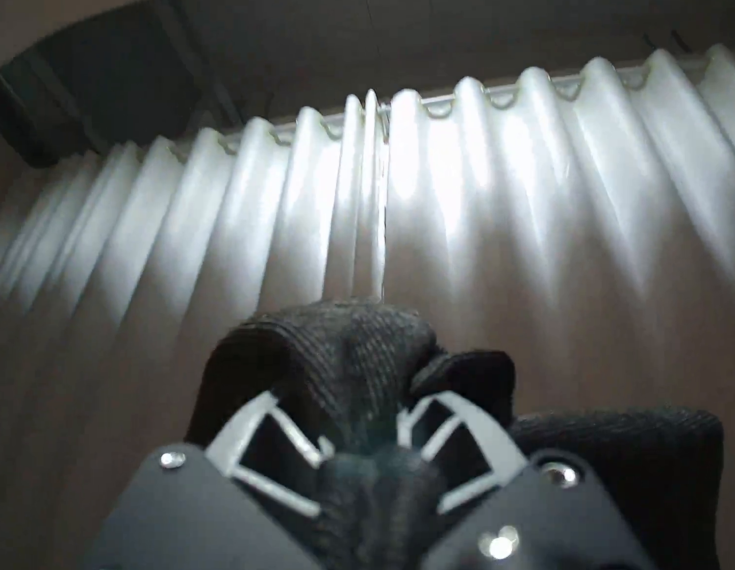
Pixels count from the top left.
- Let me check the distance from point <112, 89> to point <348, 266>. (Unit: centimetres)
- Roughly 277.5cm.
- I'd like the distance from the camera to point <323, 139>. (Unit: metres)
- Somewhere near 1.734m.
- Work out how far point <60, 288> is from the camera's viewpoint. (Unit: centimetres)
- I'd estimate 153.6cm.
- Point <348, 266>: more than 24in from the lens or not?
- Yes.
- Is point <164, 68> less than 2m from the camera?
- No.
